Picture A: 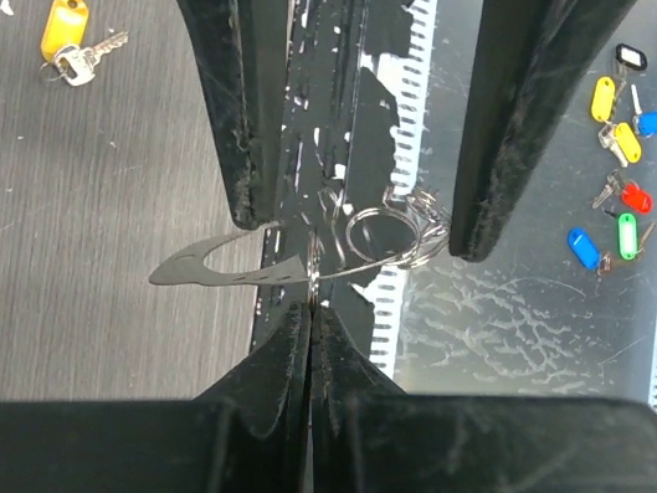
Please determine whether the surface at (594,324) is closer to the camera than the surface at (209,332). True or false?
false
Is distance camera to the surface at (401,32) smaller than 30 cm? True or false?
false
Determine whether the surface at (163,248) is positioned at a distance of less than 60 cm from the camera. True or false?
true
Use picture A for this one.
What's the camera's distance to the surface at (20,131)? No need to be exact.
about 34 cm
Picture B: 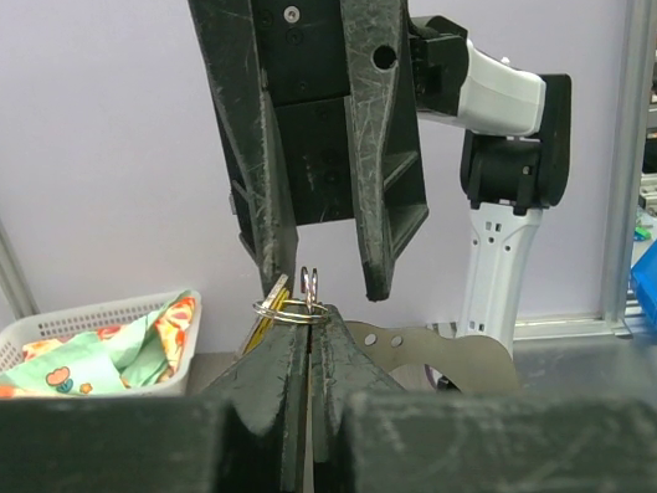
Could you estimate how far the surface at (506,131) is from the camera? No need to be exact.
about 48 cm
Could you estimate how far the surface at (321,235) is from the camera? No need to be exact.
about 87 cm
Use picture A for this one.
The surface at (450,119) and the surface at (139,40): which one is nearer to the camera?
the surface at (139,40)
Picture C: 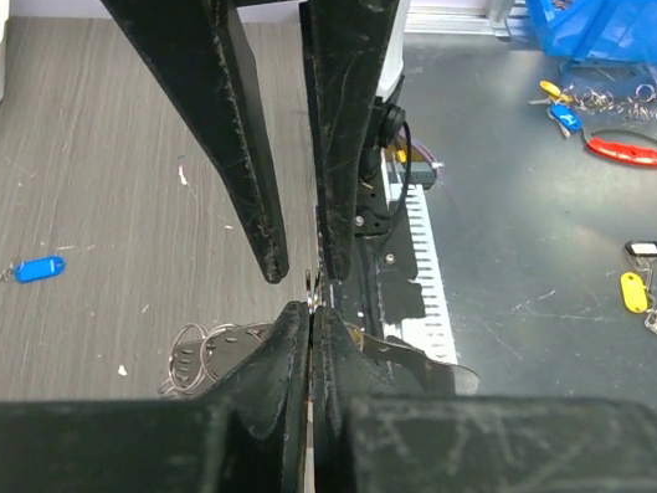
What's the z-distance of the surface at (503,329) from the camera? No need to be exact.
about 55 cm
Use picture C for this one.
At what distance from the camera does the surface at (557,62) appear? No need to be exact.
about 79 cm
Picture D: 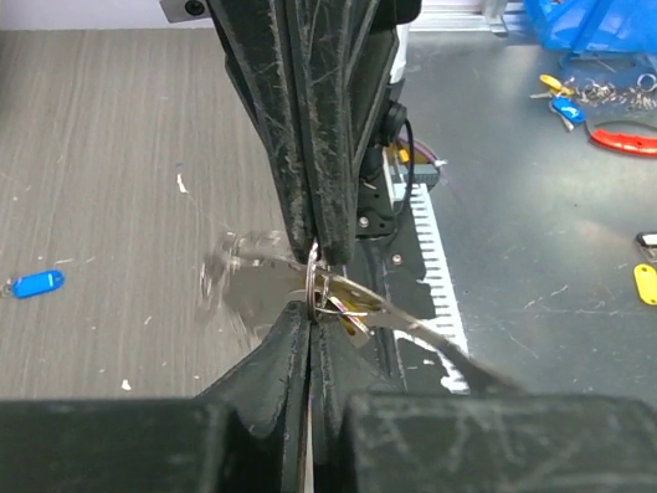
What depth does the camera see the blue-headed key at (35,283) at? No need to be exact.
about 52 cm
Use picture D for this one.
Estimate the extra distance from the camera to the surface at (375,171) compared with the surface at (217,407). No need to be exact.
about 57 cm
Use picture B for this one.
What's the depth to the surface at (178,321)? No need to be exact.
about 82 cm
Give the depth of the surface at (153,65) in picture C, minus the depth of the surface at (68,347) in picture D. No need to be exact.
-39 cm
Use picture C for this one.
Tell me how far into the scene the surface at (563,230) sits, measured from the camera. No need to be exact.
about 63 cm
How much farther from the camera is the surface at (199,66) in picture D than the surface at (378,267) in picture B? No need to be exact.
57 cm
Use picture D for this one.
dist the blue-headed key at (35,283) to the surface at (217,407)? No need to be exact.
about 56 cm
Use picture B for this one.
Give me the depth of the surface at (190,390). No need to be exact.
about 87 cm
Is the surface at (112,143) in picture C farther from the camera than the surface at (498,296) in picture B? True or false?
true
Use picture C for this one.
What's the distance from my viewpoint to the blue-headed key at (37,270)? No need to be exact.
about 54 cm
